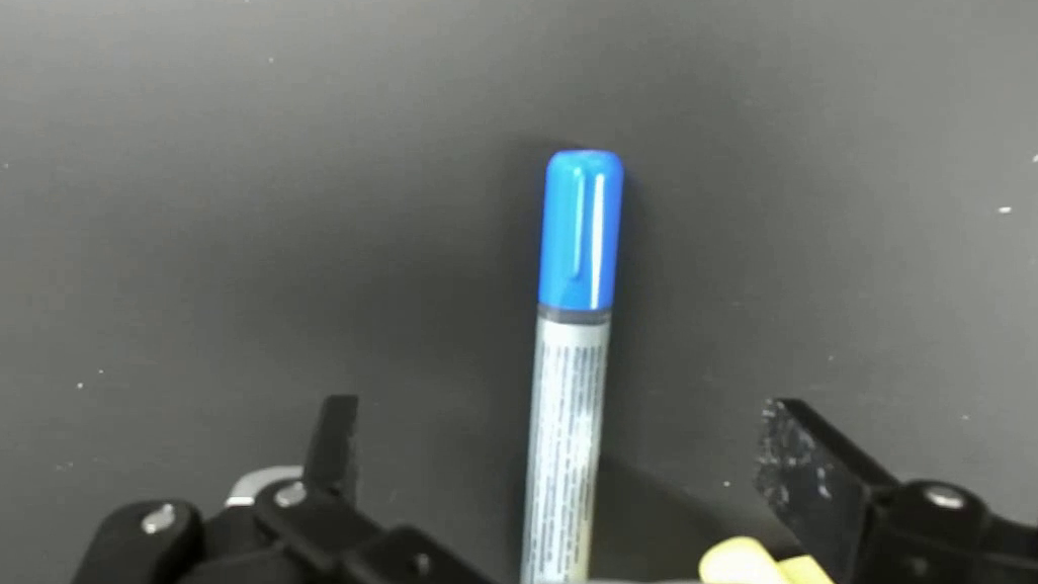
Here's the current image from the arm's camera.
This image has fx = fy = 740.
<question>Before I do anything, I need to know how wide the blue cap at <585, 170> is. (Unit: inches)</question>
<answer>about 0.7 in</answer>
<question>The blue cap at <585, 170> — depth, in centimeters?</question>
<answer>about 17.1 cm</answer>
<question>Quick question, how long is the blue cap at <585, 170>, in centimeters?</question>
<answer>about 3.7 cm</answer>
